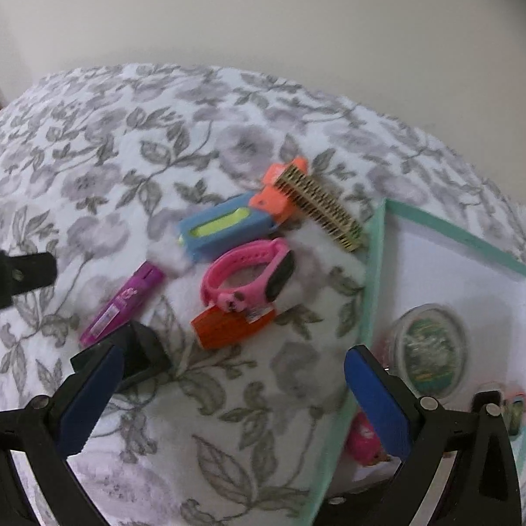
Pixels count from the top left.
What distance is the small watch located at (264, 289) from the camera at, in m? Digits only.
0.148
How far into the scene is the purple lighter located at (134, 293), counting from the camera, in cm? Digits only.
17.8
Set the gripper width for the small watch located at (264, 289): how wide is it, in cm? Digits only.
6.3
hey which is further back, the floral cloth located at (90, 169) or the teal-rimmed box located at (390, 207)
floral cloth
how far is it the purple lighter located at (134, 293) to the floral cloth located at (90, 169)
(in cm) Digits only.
17.0
